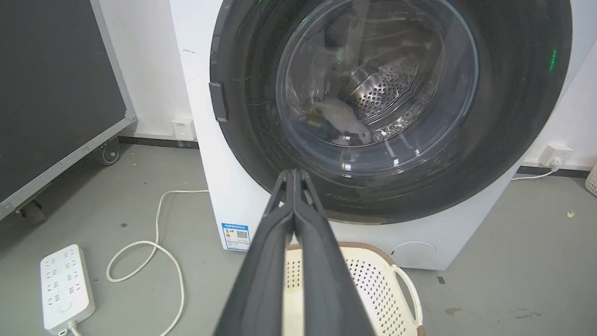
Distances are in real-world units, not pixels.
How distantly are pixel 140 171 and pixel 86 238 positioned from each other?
0.363m

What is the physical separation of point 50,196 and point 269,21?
1.135 m

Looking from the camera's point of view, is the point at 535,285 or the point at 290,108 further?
the point at 535,285

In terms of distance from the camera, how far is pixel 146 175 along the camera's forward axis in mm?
979

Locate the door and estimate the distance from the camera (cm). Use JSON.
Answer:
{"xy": [513, 116], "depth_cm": 30.9}

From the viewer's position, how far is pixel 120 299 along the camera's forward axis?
0.553 metres

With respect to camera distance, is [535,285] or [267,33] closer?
[267,33]

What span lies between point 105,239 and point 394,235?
0.858 m

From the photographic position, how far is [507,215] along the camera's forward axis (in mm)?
806

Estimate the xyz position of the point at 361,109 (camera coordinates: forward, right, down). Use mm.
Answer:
(416, 120, -97)

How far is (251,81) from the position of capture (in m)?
0.356

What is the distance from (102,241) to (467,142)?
3.224 feet

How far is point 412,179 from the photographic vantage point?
40.4 centimetres

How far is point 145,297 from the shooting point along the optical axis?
55.9 cm

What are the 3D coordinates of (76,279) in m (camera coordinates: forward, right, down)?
(0.560, -0.569, 0.303)

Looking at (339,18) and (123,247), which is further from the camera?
(123,247)

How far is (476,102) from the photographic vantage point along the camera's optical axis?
0.329 meters

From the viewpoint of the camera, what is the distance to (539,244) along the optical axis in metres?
0.702
